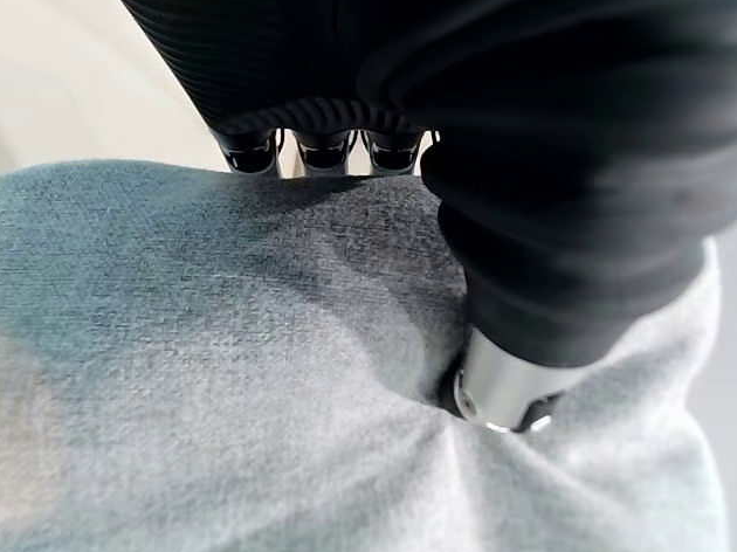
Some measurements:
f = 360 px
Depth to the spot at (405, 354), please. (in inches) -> approximately 3.7 inches
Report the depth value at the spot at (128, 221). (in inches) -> approximately 3.7 inches
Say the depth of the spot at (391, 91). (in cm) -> approximately 6.3 centimeters
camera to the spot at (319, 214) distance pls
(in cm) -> approximately 9.4 centimeters
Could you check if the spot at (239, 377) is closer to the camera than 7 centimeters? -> no
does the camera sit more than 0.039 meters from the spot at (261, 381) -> yes
